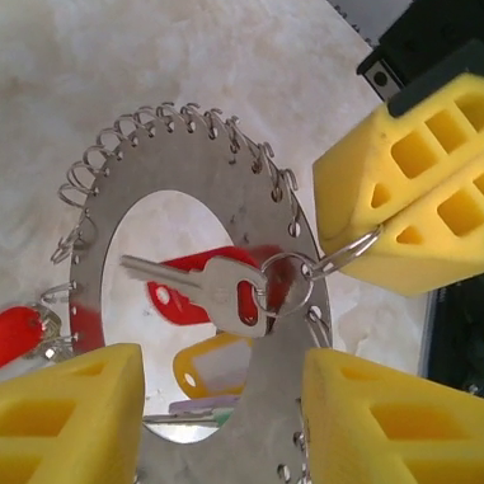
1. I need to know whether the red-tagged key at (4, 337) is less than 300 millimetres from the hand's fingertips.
Yes.
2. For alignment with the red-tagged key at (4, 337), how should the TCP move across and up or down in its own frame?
Left: 102 millimetres, then down: 91 millimetres.
